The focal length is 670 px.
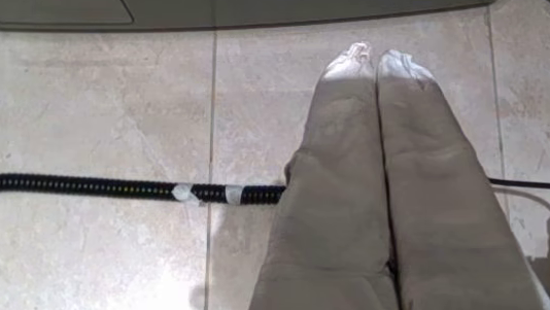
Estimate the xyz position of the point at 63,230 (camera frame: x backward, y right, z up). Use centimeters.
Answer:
(-77.4, -23.3, -8.2)

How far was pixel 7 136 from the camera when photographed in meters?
0.801

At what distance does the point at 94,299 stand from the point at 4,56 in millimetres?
311

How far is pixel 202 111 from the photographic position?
804mm

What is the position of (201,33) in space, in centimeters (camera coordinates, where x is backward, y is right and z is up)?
(-82.7, -8.8, 14.9)

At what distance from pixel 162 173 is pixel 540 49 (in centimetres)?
47.5

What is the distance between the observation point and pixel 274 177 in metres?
0.783

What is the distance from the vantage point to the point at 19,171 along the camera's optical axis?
31.15 inches

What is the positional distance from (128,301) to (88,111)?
0.223m

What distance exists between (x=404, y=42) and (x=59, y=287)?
484 mm

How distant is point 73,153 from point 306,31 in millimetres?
308

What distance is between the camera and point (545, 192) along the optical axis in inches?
30.05

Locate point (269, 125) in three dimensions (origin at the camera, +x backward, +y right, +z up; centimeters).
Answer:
(-79.8, -0.5, 3.6)

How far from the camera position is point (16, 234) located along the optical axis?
0.775 m

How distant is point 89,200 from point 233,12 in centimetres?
26.6

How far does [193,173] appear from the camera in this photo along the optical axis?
786 mm

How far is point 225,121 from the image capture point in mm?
801

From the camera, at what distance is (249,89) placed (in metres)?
0.810
